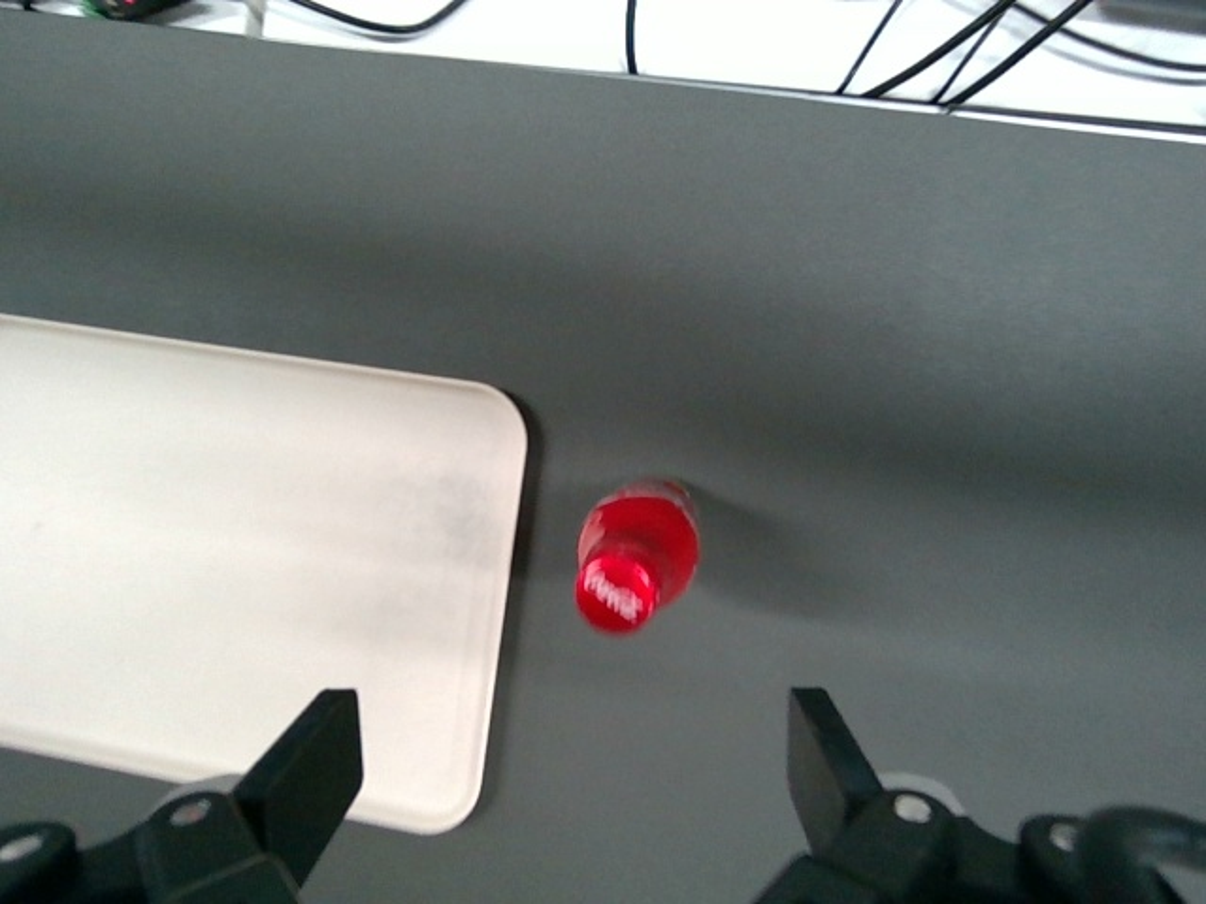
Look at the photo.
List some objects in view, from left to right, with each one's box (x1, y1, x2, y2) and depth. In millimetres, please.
- white tray: [0, 316, 526, 832]; 432 mm
- red bottle: [575, 480, 699, 633]; 249 mm

